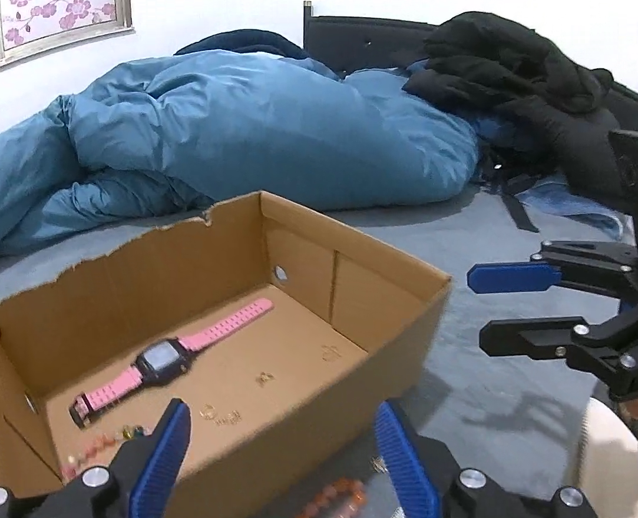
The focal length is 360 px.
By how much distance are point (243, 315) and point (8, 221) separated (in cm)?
48.5

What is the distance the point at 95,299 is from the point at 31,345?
0.073 meters

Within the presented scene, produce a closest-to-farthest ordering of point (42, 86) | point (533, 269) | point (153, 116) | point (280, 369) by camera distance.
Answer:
point (533, 269), point (280, 369), point (153, 116), point (42, 86)

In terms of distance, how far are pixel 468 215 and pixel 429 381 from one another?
406mm

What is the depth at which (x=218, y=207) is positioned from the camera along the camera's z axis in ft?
1.119

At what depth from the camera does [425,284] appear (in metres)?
0.266

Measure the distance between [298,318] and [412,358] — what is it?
15.5cm

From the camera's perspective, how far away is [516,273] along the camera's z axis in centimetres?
19.1

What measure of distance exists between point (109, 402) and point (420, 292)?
269 millimetres

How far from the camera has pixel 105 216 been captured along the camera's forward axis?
561 millimetres

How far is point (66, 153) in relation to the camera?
0.520 meters

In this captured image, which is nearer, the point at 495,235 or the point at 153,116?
the point at 153,116

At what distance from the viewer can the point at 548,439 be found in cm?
25.3

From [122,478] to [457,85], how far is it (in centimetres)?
84.8

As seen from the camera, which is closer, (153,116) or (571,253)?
(571,253)

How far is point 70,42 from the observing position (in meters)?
1.210

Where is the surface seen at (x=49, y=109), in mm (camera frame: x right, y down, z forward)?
(-464, -297, 485)

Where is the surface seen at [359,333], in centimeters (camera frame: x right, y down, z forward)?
(3.9, 7.0, 34.0)

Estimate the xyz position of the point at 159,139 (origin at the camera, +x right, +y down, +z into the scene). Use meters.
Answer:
(-0.216, -0.177, 0.461)

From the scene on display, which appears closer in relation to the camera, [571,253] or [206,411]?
[571,253]

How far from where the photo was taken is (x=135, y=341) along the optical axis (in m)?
0.317

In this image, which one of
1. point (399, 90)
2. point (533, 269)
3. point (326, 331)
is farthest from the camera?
point (399, 90)

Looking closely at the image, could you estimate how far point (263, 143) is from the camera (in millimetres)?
474
